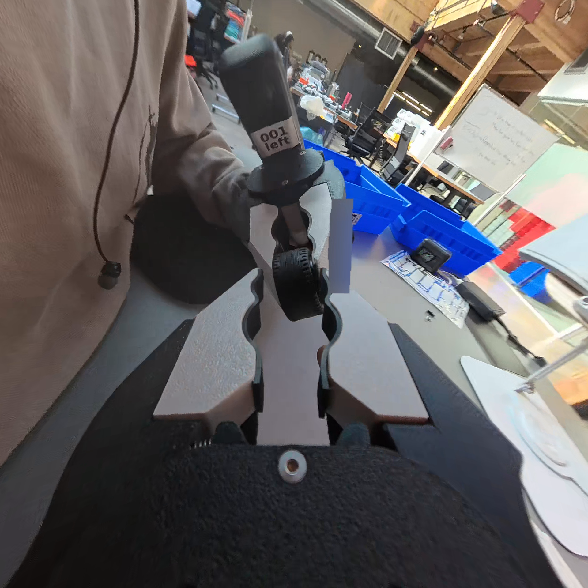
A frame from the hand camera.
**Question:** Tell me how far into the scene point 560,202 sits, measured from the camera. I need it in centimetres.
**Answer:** Roughly 363.7 centimetres.

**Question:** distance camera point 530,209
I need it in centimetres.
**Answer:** Roughly 401.2 centimetres.

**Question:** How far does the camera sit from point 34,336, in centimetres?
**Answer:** Roughly 14.2 centimetres.

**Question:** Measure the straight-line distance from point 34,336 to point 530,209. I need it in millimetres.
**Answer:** Roughly 5738 millimetres.

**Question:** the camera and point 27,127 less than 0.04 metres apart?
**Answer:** No.

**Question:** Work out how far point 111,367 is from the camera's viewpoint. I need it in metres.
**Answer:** Roughly 0.181 metres.

